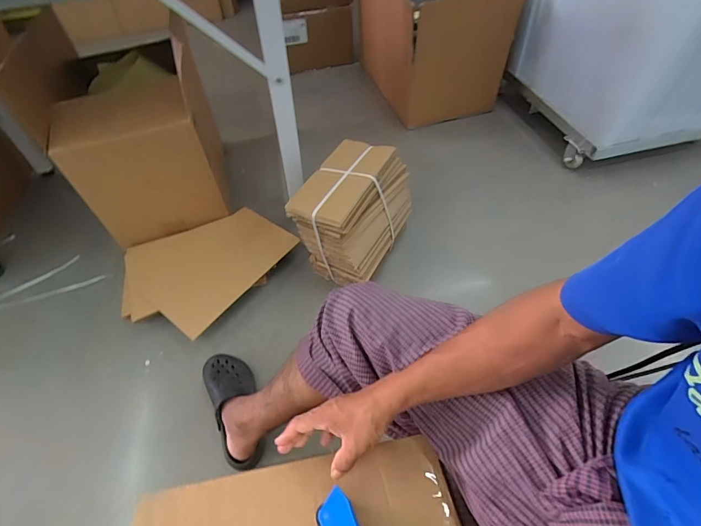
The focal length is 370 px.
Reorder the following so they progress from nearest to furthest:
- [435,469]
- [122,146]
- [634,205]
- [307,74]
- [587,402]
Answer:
1. [587,402]
2. [435,469]
3. [122,146]
4. [634,205]
5. [307,74]

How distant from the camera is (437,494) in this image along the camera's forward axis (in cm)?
47.7

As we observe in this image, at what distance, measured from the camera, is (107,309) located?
98.4cm

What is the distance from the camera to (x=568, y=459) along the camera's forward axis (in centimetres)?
38.4

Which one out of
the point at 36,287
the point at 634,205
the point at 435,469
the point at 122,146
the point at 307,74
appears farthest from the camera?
the point at 307,74

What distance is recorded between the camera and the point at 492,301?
1492 mm

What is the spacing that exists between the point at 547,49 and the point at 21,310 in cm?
170.7

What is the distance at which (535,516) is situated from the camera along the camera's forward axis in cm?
38.4

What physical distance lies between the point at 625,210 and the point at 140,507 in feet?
4.716

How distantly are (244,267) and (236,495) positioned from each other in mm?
603

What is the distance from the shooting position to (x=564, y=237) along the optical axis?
129.3cm

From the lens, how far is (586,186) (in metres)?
1.195

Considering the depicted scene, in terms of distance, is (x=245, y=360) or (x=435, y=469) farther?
(x=245, y=360)

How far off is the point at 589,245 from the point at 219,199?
1206 mm

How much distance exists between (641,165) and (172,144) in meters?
1.326

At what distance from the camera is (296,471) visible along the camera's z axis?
1.650ft

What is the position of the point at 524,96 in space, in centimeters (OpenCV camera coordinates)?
(59.6, -57.9, 131.6)

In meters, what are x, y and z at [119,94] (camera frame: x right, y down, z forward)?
(-0.562, -0.409, 0.856)

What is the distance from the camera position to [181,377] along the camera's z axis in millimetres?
862

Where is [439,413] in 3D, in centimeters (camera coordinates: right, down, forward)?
(10.8, 18.6, 48.1)

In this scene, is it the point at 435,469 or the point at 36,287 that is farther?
the point at 36,287

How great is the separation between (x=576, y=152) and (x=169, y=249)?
1.215 meters

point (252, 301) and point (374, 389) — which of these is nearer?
point (374, 389)
